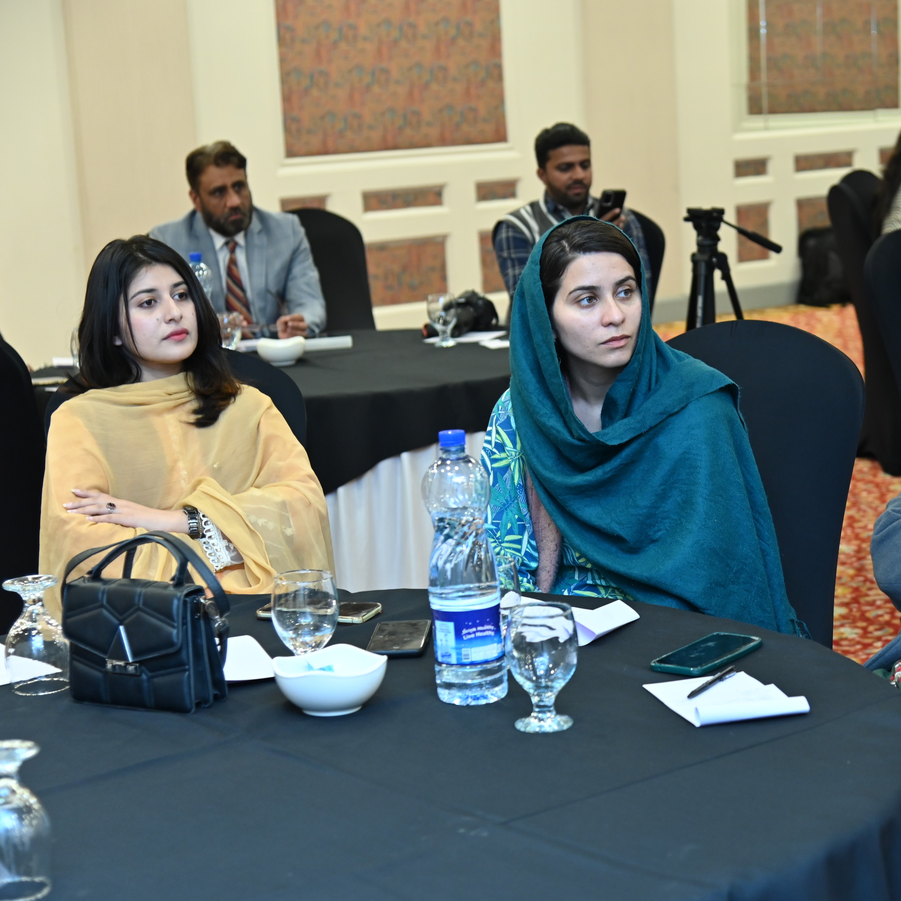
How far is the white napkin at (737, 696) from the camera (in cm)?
154.9
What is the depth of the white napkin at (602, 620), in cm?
187.1
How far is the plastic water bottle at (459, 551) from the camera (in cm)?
164.1
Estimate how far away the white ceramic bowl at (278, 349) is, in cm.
402.3
